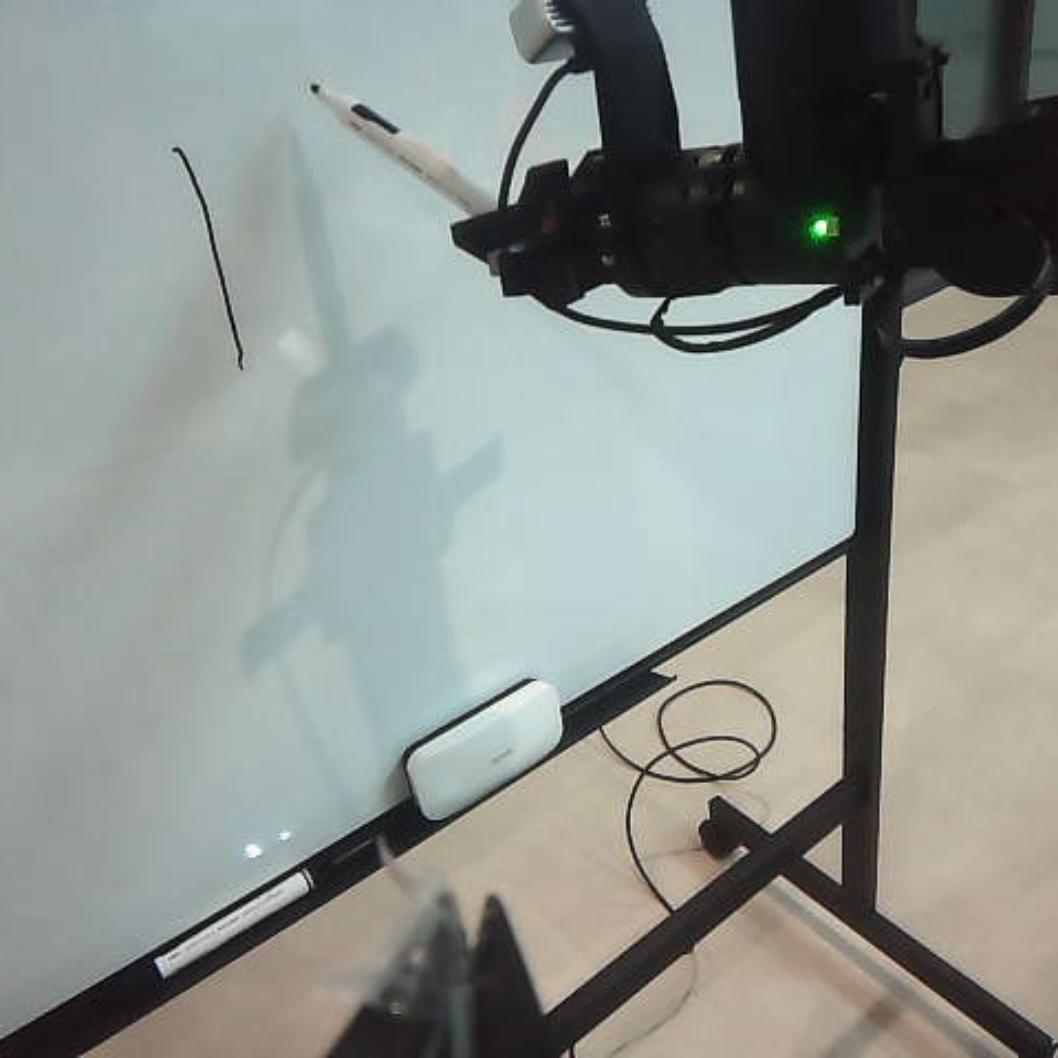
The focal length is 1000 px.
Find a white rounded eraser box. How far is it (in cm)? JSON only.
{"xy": [481, 748], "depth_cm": 74.5}
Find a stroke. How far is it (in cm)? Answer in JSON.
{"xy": [214, 254], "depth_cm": 53.8}
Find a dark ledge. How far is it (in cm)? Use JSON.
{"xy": [613, 702], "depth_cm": 83.9}
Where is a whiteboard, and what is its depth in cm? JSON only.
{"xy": [60, 620], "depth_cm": 55.4}
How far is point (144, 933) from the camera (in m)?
0.652
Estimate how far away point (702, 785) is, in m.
1.662
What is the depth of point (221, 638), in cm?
61.6
